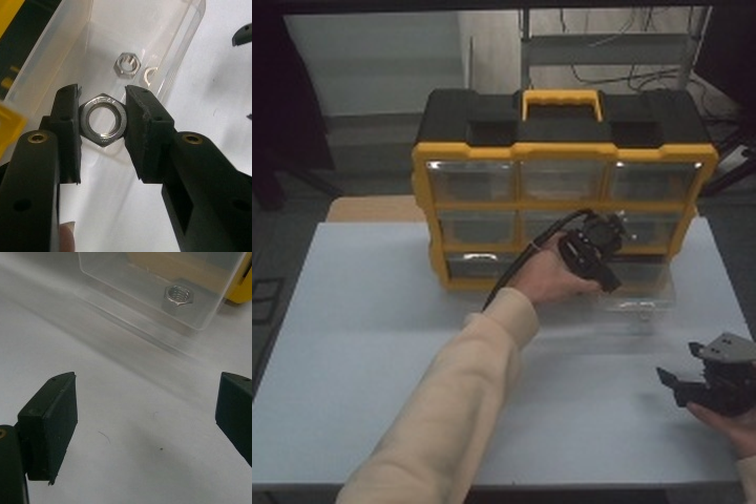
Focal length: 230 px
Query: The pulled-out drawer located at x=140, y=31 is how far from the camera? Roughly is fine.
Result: 10 in.
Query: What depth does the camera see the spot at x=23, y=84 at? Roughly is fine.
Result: 7 in.
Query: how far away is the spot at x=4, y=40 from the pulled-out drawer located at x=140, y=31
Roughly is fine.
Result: 6 in.
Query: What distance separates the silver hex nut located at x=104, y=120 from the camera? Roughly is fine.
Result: 9 in.
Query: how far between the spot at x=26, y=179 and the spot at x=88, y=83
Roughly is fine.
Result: 7 in.
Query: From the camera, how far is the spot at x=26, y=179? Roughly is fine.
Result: 2 in.
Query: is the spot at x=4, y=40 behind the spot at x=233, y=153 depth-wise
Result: No.
